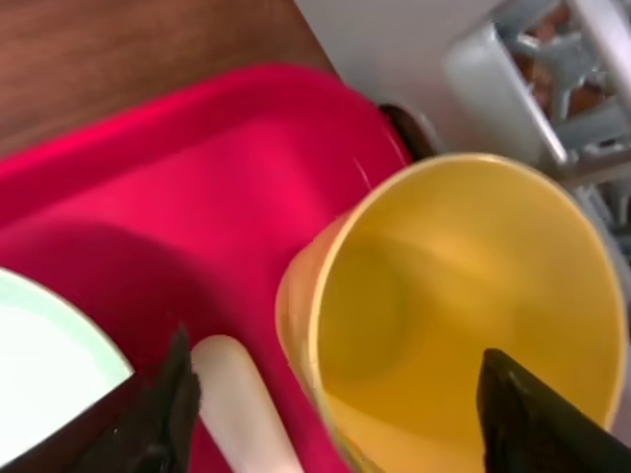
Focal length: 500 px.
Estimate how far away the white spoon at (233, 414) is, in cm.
15.2
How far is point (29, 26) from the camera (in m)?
0.17
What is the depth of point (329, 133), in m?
0.18
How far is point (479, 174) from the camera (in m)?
0.11
